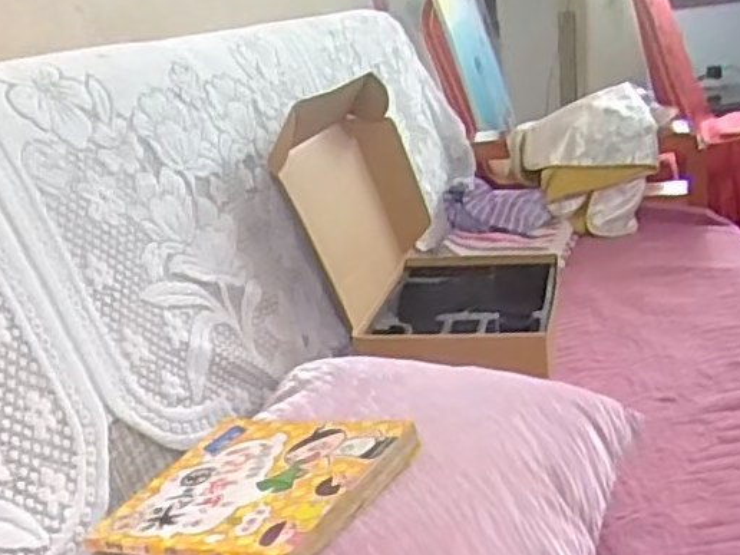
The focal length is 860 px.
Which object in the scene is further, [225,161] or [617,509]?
[225,161]

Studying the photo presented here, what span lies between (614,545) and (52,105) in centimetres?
66.0

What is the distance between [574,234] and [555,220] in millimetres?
49

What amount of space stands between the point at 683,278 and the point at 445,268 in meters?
0.429

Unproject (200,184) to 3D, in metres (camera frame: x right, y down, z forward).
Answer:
(-0.192, -0.105, 0.976)

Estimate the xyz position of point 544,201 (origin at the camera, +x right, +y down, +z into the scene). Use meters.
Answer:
(0.362, -0.157, 1.812)

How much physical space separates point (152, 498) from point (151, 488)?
2.2 centimetres

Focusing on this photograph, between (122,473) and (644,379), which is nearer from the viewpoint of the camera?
(122,473)

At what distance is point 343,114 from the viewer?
1.387 metres

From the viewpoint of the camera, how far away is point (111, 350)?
760 mm

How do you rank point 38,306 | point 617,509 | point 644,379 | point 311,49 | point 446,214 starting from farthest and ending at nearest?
1. point 446,214
2. point 311,49
3. point 644,379
4. point 617,509
5. point 38,306

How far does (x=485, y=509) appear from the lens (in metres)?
0.608

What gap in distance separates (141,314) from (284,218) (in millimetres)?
345

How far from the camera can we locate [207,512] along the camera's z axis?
0.627 m

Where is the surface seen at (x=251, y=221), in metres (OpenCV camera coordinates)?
(-0.146, -0.068, 1.061)

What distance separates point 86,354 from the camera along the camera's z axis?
2.397ft

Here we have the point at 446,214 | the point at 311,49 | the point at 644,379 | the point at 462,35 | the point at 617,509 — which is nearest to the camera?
the point at 617,509

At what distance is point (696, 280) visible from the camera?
1524 mm

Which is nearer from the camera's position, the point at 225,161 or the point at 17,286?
the point at 17,286

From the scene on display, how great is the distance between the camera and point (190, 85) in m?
1.020

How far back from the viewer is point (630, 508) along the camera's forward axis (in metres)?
0.853

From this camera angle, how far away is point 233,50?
1191 mm

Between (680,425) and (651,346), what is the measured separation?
11.14 inches
